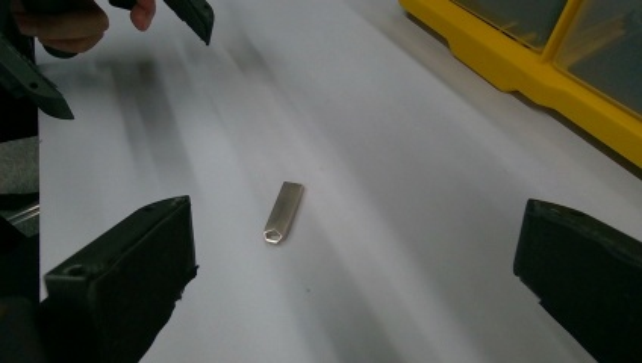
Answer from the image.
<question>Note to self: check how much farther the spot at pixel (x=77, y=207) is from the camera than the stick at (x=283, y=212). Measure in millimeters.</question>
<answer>29 mm</answer>
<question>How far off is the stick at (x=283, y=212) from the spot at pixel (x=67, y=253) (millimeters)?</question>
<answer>134 mm</answer>
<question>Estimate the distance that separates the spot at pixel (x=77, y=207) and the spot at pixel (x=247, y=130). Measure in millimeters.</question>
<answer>122 mm</answer>
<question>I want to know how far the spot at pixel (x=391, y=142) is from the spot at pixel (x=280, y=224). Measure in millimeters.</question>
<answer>87 mm</answer>
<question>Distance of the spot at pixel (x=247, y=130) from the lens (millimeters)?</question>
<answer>233 mm</answer>
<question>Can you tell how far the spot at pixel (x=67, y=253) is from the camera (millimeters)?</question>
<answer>196 mm</answer>
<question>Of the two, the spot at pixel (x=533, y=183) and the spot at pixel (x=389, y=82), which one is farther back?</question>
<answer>the spot at pixel (x=389, y=82)</answer>
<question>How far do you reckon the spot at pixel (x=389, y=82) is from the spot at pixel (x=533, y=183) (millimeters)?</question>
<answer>116 mm</answer>
